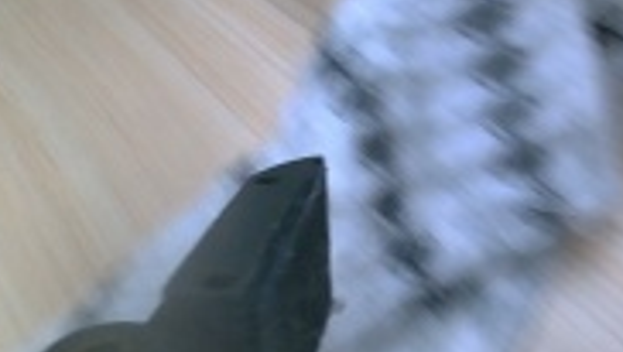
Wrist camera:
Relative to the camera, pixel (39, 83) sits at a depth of 23.3cm.
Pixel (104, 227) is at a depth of 19.7cm.
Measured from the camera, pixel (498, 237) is 15.7cm away.
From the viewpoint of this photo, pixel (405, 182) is 16.6cm away.
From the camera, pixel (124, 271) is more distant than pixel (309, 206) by 9.6cm.
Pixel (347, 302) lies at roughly 16.4cm from the camera.
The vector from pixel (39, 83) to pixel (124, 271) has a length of 7.5cm.
